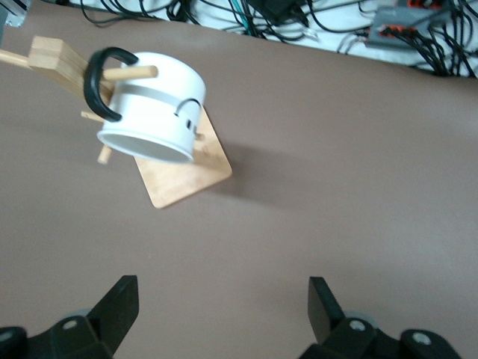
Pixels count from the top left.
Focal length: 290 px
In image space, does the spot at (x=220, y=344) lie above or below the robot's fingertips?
below
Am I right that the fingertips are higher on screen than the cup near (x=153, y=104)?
no
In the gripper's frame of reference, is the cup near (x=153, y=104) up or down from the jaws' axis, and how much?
up: 12.3 cm
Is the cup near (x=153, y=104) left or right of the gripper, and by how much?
left: 6.8 cm
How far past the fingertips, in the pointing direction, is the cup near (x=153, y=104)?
10.2 cm
